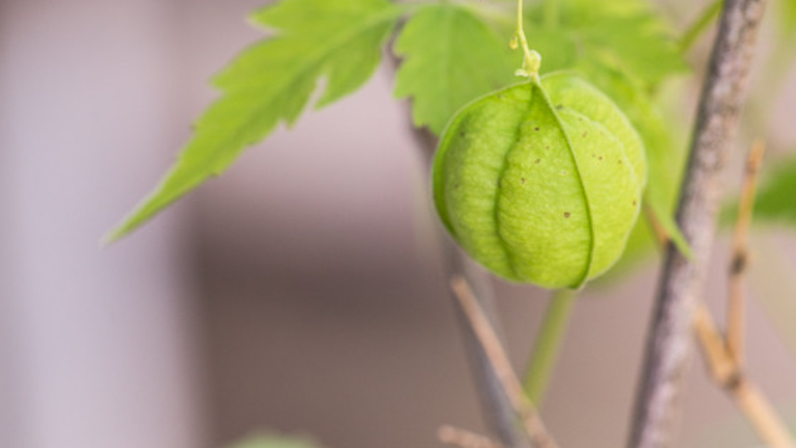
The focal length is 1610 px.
Estimate the distance from the camera to the unripe green seed pod seen at (541, 180). A rough figure will do.
approx. 19 cm
How far off is the green foliage seen at (281, 82) from whoever took this picture? A rough figure will do.
approx. 22 cm
Taking depth into account, what's the distance between the unripe green seed pod seen at (541, 180) and the green foliage seen at (281, 82)? A rough figure will do.
approx. 4 cm
